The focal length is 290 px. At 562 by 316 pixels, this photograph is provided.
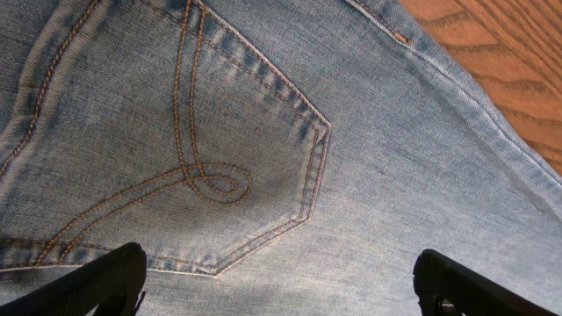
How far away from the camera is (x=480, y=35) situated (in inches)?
6.05

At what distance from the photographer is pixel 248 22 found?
0.123 meters

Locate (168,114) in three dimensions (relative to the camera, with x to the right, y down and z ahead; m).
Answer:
(-0.051, -0.020, 0.128)

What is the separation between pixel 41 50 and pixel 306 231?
155mm

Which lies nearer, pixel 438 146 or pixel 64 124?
pixel 64 124

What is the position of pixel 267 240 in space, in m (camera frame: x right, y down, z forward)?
(-0.009, 0.050, 0.173)

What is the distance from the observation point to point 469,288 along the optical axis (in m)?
0.069

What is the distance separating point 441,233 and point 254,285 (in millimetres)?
144

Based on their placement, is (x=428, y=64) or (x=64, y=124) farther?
(x=428, y=64)

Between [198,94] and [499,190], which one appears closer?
[198,94]

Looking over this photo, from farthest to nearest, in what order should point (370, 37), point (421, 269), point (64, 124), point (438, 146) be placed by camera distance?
1. point (438, 146)
2. point (370, 37)
3. point (64, 124)
4. point (421, 269)

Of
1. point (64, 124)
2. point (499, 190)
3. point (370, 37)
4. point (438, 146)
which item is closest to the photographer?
point (64, 124)

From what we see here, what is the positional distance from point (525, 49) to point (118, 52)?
215 millimetres

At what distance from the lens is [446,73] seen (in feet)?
0.520

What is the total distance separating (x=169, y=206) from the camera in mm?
146

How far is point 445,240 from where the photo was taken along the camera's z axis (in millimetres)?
220

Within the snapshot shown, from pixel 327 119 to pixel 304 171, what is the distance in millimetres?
32

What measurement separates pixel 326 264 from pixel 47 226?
0.159 metres

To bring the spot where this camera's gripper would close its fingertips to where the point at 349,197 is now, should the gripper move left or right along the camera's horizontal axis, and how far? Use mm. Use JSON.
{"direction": "right", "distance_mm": 42}

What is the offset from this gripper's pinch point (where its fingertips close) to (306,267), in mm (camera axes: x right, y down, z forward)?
(17, 40, 97)

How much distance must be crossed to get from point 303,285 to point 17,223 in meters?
0.163

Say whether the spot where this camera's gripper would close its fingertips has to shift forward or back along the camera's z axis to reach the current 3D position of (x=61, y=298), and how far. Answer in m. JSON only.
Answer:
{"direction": "back", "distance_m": 0.035}

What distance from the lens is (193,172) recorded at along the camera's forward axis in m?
0.142

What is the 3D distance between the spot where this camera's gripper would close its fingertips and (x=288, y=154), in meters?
0.069

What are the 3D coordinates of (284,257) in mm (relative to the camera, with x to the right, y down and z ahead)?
(1, 64, 183)

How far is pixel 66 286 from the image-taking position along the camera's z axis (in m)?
0.063

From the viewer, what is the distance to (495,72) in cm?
16.6
